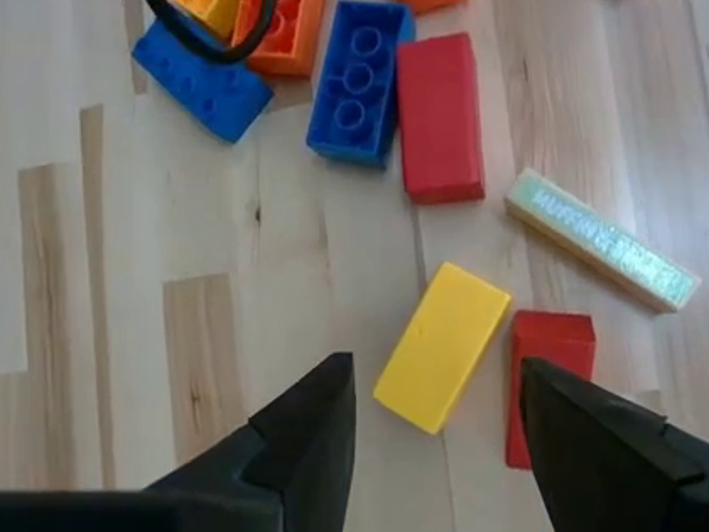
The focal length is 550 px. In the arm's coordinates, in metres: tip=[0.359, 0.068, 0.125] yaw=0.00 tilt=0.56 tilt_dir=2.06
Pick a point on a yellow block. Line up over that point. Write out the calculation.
Yellow block: at (443, 347)
Spot straight below the gripper: (496, 366)
Offset right in the picture: about -0.017 m
Offset up in the picture: about 0.008 m
Picture right, in the arm's axes = (cos(yaw), sin(yaw)) = (cos(0.00), sin(0.00)) = (1.000, 0.000)
Picture up, in the arm's axes = (-sin(yaw), cos(yaw)) = (0.000, 1.000)
Move = offset right * picture right + offset up * picture up = -0.017 * (1.000, 0.000) + 0.008 * (0.000, 1.000) = (-0.017, 0.008) m
New position = tip + move = (0.359, 0.068) + (-0.017, 0.008) = (0.342, 0.076) m
Length of the move = sqrt((-0.017)^2 + 0.008^2) = 0.019 m
Lined up before the move (within 0.02 m)? 0.019 < 0.02, so yes
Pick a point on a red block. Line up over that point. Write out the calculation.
Red block: at (554, 336)
Spot straight below the gripper: (496, 366)
Offset right in the picture: about 0.023 m
Offset up in the picture: about 0.012 m
Picture right, in the arm's axes = (cos(yaw), sin(yaw)) = (cos(0.00), sin(0.00)) = (1.000, 0.000)
Picture up, in the arm's axes = (-sin(yaw), cos(yaw)) = (0.000, 1.000)
Move = offset right * picture right + offset up * picture up = 0.023 * (1.000, 0.000) + 0.012 * (0.000, 1.000) = (0.023, 0.012) m
New position = tip + move = (0.359, 0.068) + (0.023, 0.012) = (0.382, 0.080) m
Length of the move = sqrt(0.023^2 + 0.012^2) = 0.026 m
Lined up before the move (within 0.02 m)? 0.026 >= 0.02, so no
